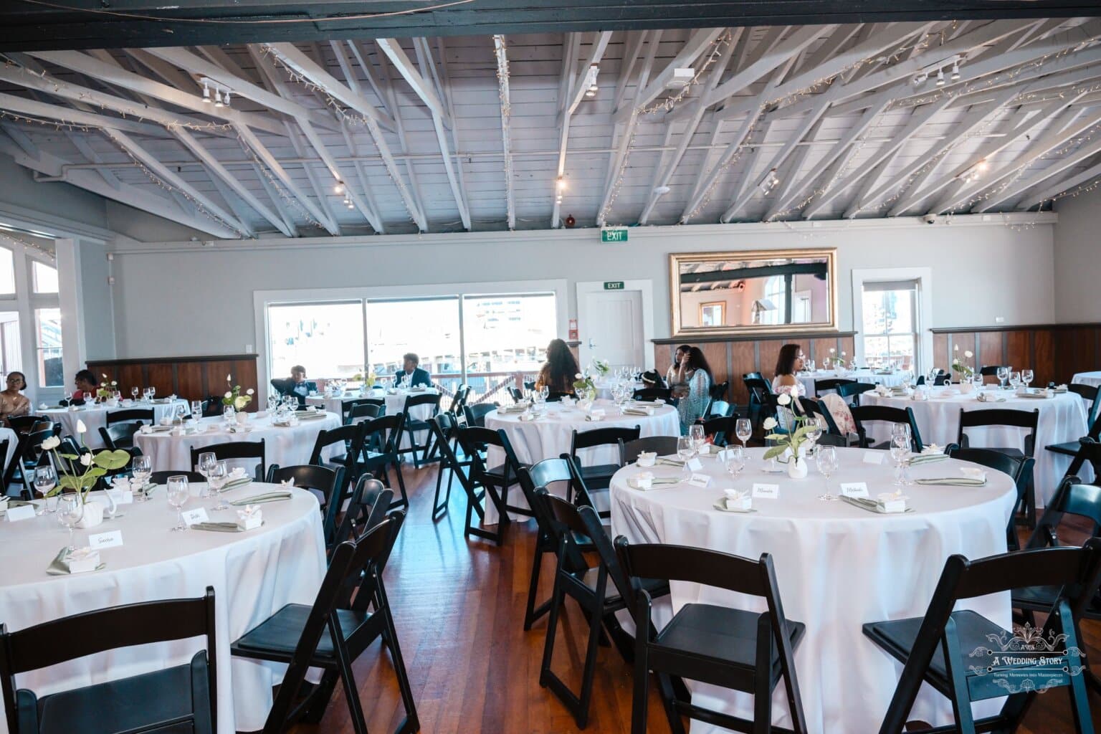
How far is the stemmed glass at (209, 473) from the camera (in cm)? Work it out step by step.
Opposite edges: (198, 456), (217, 501)
Real size ≈ 20.5 cm
Size in pixels = √((217 - 198)² + (501 - 456)²) = 49 px
Focal length ≈ 660 px
Depth = focal length · real size / size in pixels = 660 · 20.5 / 49 = 276.1 cm
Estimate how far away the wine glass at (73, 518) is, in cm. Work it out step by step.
Opposite edges: (70, 493), (73, 550)
Real size ≈ 20.7 cm
Size in pixels = √((73 - 70)² + (550 - 493)²) = 57 px
Depth = focal length · real size / size in pixels = 660 · 20.7 / 57 = 239.7 cm
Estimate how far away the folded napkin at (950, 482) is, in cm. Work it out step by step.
Opposite edges: (914, 480), (986, 482)
Real size ≈ 28.2 cm
Size in pixels = √((986 - 914)² + (482 - 480)²) = 72 px
Depth = focal length · real size / size in pixels = 660 · 28.2 / 72 = 258.5 cm
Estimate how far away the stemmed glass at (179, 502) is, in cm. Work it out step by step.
Opposite edges: (176, 475), (181, 530)
Real size ≈ 20.7 cm
Size in pixels = √((181 - 176)² + (530 - 475)²) = 55 px
Depth = focal length · real size / size in pixels = 660 · 20.7 / 55 = 248.4 cm
